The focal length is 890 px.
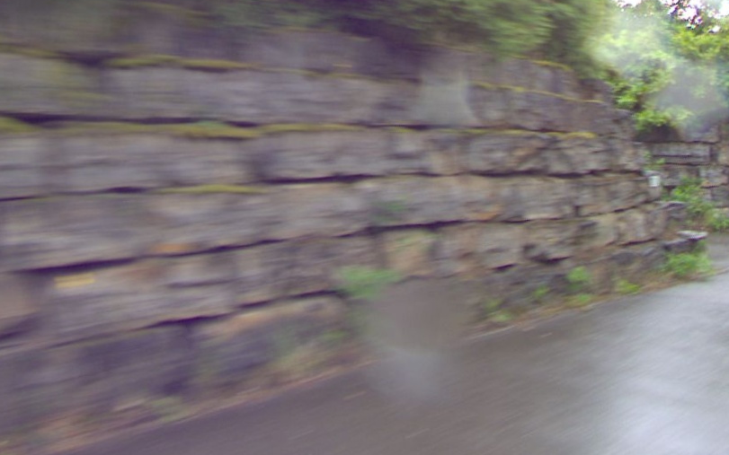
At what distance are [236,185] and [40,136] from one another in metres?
1.29

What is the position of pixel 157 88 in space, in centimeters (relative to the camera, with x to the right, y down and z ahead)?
(-117, -76, 495)

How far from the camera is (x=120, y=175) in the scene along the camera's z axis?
4623mm

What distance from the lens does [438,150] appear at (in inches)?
282

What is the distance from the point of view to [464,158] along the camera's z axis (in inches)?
296

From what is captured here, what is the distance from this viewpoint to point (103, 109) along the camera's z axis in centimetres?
461

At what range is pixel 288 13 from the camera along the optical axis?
6.41 meters

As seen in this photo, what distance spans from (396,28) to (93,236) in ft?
12.8

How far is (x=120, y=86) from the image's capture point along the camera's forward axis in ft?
15.5

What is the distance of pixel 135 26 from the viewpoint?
4977 mm

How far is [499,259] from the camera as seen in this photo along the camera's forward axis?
25.5 feet

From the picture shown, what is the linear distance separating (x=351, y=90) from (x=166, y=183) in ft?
6.22

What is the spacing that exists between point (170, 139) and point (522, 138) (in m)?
4.10

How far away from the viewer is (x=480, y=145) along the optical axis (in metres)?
7.60

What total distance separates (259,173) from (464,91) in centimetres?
263

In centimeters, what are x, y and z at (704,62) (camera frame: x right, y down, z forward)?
(564, -275, 1622)

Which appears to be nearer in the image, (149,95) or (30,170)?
(30,170)

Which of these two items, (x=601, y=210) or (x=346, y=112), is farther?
(x=601, y=210)

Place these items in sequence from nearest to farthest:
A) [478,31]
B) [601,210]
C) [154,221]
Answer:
[154,221]
[478,31]
[601,210]

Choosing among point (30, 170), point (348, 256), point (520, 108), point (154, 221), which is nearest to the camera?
point (30, 170)

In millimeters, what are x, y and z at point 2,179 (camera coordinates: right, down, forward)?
(-1720, -209, 4041)

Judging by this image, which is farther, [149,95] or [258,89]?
[258,89]

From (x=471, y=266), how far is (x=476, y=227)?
307 mm
